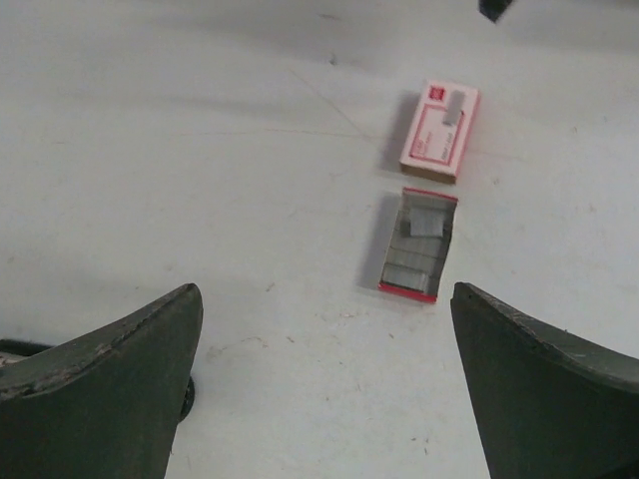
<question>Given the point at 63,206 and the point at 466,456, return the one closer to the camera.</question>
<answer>Of the point at 63,206 and the point at 466,456, the shallower in depth is the point at 466,456.</answer>
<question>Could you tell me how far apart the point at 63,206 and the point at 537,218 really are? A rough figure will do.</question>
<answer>The distance from the point at 63,206 to the point at 537,218 is 349 millimetres.</answer>
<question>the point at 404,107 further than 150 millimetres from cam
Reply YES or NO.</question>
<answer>YES</answer>
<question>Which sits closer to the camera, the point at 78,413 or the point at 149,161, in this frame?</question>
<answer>Between the point at 78,413 and the point at 149,161, the lens is nearest to the point at 78,413.</answer>
